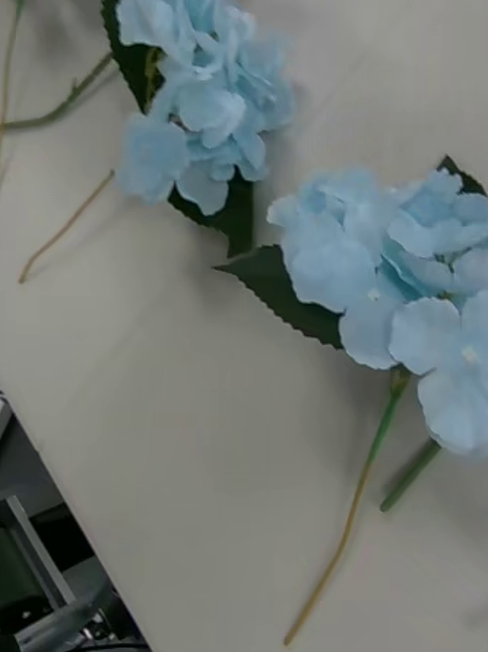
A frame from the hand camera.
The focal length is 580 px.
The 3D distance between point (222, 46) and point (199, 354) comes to nineteen centimetres.
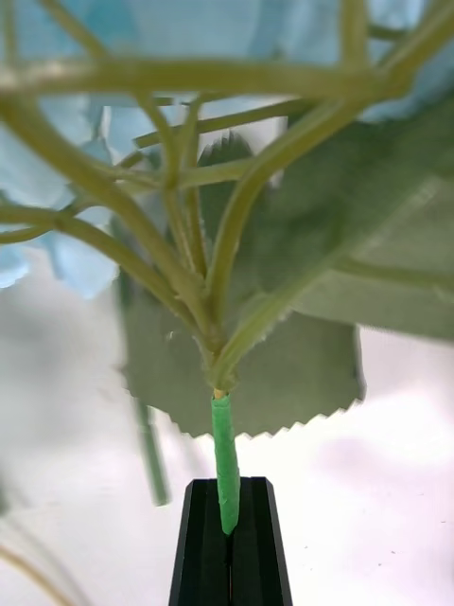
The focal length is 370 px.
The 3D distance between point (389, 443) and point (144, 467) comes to ten centimetres.
